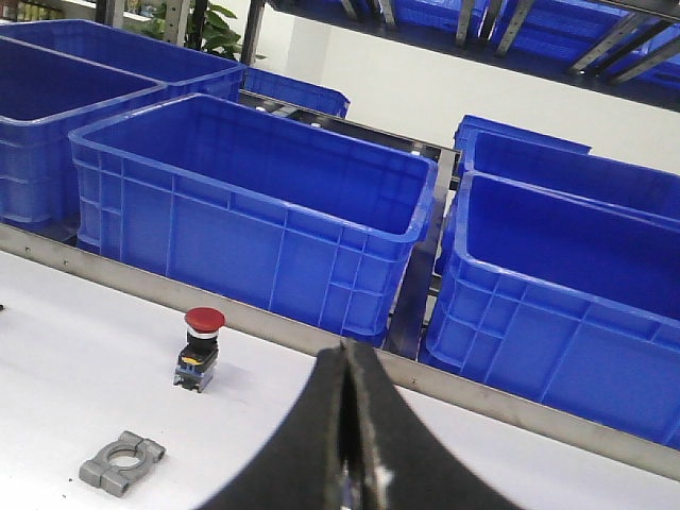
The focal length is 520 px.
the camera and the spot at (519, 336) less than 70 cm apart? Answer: yes
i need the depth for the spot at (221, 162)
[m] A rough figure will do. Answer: 0.91
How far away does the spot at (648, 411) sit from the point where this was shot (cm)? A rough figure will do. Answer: 57
